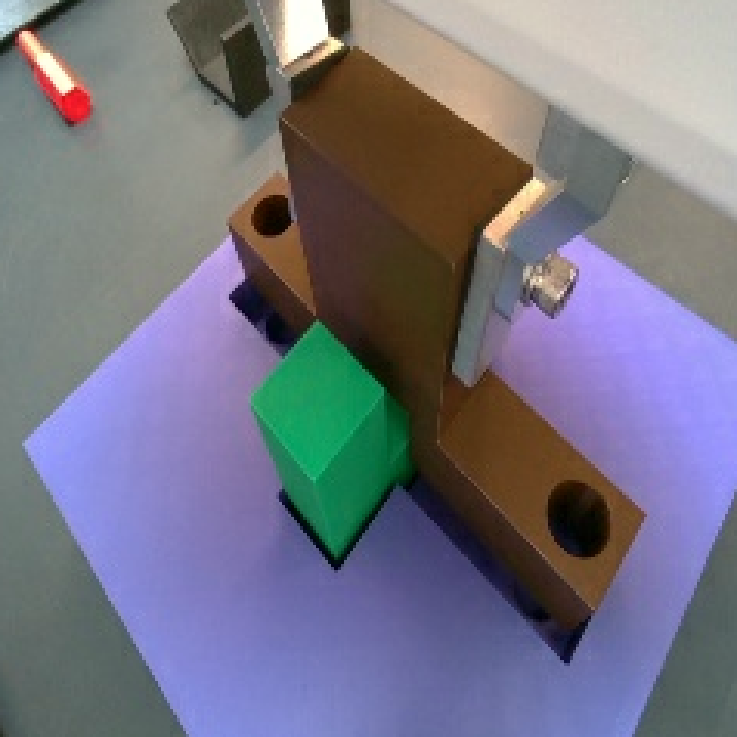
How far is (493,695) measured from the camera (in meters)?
0.161

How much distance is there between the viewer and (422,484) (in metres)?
0.214

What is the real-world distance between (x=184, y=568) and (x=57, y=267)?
0.738ft

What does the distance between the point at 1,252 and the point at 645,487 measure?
401 mm

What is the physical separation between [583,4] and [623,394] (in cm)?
16.9

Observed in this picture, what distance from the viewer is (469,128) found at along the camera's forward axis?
0.430 feet

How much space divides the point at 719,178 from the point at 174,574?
0.186 meters

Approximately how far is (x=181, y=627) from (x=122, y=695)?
72 millimetres

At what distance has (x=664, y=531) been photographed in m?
0.180

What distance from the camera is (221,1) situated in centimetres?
39.4

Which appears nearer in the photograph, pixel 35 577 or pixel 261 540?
pixel 261 540

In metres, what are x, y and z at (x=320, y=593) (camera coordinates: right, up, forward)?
(-0.018, -0.062, 0.177)

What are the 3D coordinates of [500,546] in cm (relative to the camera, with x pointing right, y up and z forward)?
(4.9, -5.0, 18.2)

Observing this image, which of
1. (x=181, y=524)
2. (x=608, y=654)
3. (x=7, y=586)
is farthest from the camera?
(x=7, y=586)

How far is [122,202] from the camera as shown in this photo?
343mm

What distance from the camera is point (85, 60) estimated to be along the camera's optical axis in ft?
1.372

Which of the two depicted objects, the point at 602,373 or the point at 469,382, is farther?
the point at 602,373

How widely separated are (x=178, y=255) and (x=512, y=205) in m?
0.260

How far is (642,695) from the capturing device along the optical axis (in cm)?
15.9

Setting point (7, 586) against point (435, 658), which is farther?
point (7, 586)

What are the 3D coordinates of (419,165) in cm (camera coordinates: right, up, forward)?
(1.3, 4.0, 12.7)

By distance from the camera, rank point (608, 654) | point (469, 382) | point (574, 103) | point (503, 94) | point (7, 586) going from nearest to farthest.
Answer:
point (574, 103) < point (469, 382) < point (608, 654) < point (7, 586) < point (503, 94)

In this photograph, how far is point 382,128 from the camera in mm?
134
